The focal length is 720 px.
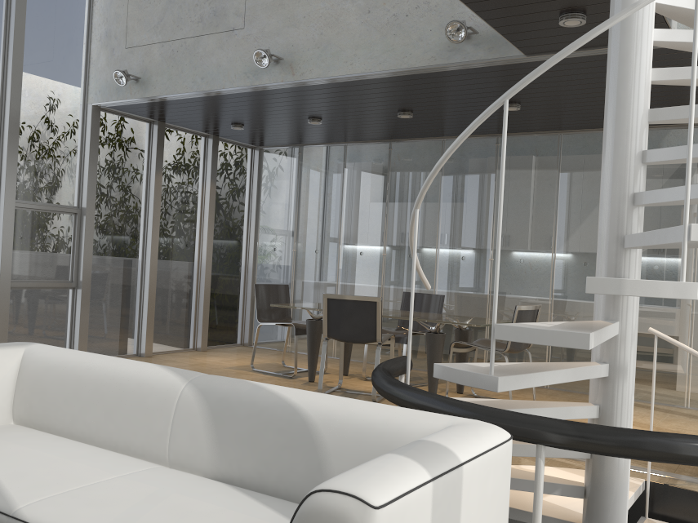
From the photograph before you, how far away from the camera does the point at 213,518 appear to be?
2.23 meters

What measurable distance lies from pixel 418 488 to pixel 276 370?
622 centimetres

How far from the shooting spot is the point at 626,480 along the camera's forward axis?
3.41 m

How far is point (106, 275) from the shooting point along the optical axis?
307 inches

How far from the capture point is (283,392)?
267 centimetres

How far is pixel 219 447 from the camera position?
267 cm

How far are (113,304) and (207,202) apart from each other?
1.81 m

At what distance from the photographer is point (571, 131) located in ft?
24.8

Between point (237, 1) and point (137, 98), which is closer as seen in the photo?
point (237, 1)

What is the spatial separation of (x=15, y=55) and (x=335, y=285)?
441cm

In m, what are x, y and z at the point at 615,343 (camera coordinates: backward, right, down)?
(-3.39, 1.23, 0.38)

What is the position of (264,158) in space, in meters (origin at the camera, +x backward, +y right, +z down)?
(-9.73, -1.15, -1.39)

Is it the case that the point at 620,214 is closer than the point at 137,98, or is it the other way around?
the point at 620,214

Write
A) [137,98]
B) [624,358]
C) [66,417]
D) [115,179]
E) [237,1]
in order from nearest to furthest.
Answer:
[66,417] → [624,358] → [237,1] → [137,98] → [115,179]

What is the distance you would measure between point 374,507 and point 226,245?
26.5 feet

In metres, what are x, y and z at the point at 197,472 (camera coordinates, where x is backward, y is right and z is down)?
(-2.73, -0.58, 0.80)

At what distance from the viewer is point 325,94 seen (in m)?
6.45

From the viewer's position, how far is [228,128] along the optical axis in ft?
27.7

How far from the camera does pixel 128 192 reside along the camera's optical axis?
801 cm

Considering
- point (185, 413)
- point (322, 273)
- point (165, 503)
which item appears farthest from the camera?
point (322, 273)

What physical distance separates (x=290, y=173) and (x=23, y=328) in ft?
12.8

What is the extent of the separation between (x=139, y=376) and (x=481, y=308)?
18.1 feet

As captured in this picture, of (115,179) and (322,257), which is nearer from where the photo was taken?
(115,179)
